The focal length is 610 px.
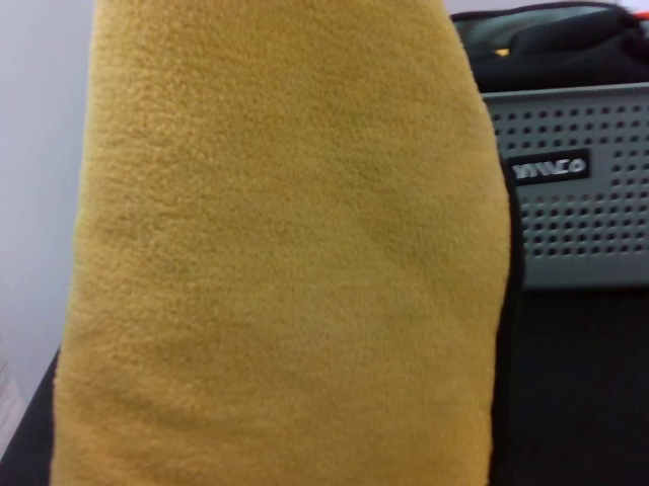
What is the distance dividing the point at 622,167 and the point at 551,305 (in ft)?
0.36

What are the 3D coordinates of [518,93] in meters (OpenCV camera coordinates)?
(0.123, -0.101, 0.408)

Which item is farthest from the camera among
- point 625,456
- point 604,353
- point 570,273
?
point 570,273

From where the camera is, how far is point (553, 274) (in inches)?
18.26

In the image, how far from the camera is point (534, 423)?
327mm

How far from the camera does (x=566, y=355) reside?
39.0 cm

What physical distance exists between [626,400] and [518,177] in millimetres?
166

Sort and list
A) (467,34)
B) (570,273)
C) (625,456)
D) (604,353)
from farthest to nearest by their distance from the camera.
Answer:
(467,34), (570,273), (604,353), (625,456)

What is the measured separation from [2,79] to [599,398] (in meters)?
0.63

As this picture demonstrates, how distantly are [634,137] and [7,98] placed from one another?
59.4 centimetres

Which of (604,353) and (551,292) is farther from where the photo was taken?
(551,292)

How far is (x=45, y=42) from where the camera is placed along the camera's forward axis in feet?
2.06

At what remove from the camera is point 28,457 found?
0.32 m

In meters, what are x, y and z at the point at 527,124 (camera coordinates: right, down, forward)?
(0.133, -0.083, 0.420)

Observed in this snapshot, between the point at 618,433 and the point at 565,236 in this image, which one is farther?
the point at 565,236

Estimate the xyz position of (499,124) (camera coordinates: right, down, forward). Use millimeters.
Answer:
(115, -83, 422)

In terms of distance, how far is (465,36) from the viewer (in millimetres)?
623

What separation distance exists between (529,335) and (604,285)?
0.307 feet

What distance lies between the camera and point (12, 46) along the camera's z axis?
62.9cm

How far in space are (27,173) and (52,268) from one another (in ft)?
0.36

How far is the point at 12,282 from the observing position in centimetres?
71.1

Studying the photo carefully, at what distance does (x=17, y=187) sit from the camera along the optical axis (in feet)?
2.22

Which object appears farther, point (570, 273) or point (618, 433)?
point (570, 273)
